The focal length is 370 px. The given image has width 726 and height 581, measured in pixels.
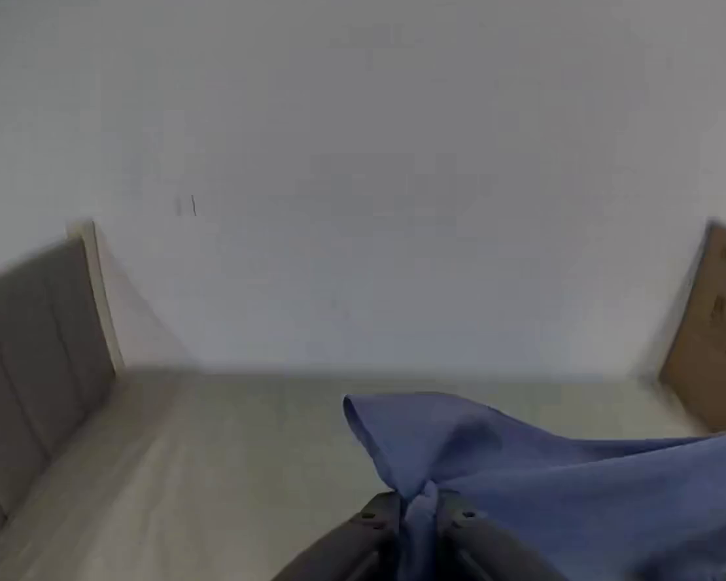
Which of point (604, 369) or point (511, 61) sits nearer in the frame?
point (511, 61)

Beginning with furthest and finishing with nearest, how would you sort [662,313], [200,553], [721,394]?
[662,313], [721,394], [200,553]

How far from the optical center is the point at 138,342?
33.21 inches

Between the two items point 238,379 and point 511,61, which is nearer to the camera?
point 511,61

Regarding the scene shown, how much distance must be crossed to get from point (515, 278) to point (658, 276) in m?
0.41

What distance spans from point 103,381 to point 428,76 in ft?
3.17

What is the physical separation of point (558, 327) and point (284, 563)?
75.0 centimetres

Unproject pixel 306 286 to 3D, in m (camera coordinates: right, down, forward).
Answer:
(-0.120, -0.009, 0.786)

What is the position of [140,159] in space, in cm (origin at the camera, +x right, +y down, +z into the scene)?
(-48.5, -29.4, 69.9)

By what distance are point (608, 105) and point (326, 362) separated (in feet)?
2.80

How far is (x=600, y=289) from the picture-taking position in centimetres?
75.7

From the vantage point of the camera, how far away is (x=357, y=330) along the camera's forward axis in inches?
32.03

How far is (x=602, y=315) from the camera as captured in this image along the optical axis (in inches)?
30.61

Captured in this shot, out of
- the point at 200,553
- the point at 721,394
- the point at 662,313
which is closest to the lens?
the point at 200,553

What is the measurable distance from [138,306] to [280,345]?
37.0 centimetres

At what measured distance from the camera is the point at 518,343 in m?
0.81

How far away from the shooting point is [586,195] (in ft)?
2.26

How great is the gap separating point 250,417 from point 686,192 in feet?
3.68

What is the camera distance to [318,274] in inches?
30.54

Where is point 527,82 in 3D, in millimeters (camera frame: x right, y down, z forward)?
(305, -424, 622)

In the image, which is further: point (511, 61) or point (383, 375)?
point (383, 375)

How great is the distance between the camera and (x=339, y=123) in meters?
0.67

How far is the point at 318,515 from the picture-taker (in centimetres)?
47.2
